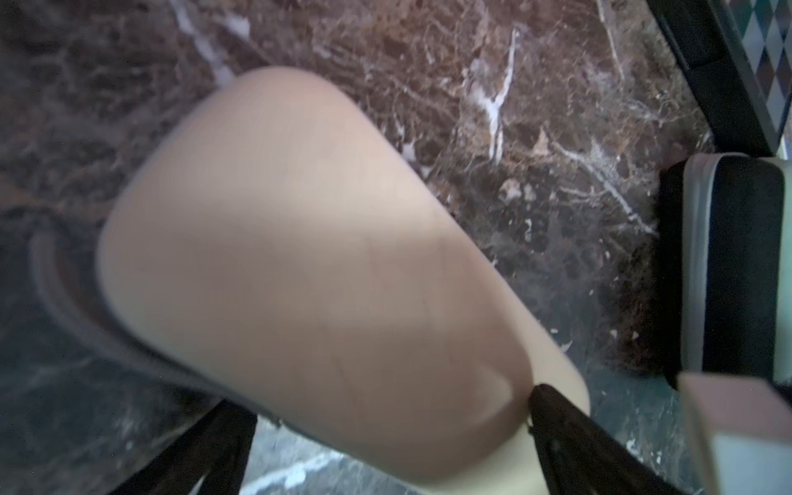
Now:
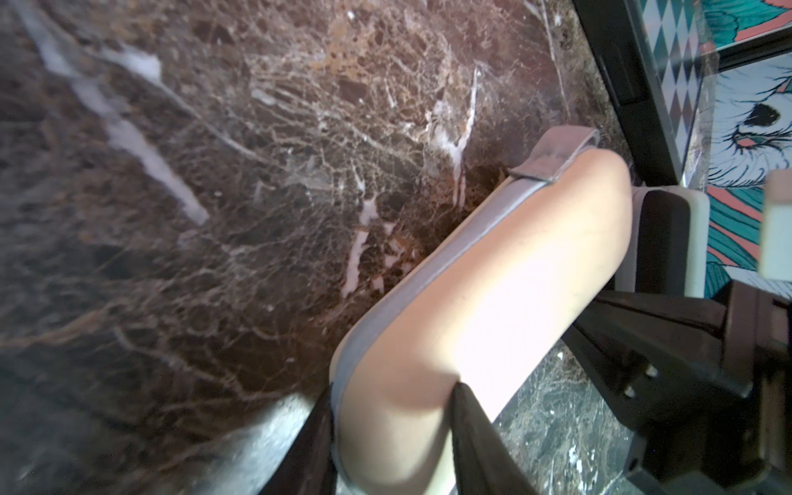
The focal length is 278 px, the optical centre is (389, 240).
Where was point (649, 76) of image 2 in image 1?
[723, 31]
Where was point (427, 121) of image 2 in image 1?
[464, 77]
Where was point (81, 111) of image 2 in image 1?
[199, 58]
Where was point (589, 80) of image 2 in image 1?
[649, 41]
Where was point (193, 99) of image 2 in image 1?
[270, 52]
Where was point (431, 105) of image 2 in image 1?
[467, 63]
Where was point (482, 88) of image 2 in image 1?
[521, 48]
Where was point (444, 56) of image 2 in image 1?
[481, 18]
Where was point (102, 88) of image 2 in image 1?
[212, 43]
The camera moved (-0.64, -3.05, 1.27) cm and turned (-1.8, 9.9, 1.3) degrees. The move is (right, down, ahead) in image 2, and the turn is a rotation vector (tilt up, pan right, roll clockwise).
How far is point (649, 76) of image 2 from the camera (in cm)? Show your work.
Match in image 1: (723, 31)
Lens distortion: small, but non-square pixels can throw off triangulation
Depth by eye ~ 21.5 cm
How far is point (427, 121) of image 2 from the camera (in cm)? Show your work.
Match in image 1: (464, 77)
Lens distortion: small, but non-square pixels can throw off triangulation
Depth by eye ~ 13.1 cm
